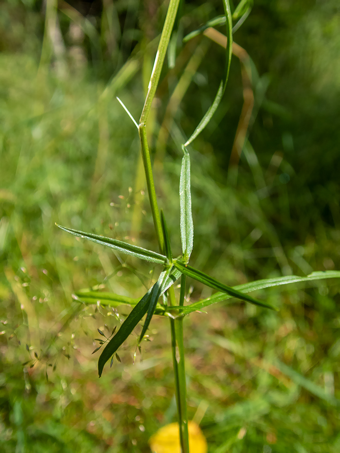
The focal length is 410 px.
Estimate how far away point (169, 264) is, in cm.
15.0
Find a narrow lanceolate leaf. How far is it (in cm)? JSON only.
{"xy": [185, 207], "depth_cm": 15.4}
